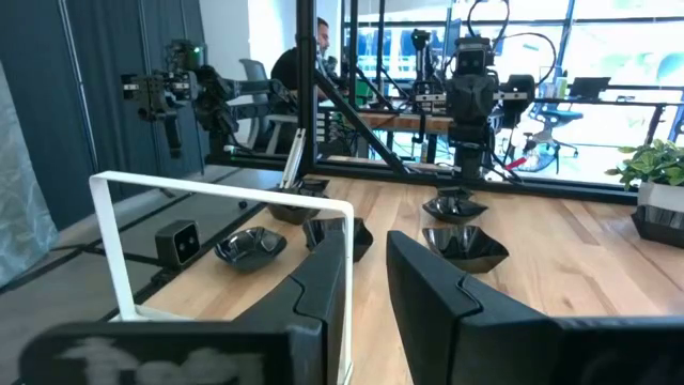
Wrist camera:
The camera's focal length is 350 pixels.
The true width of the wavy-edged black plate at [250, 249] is 80 mm.
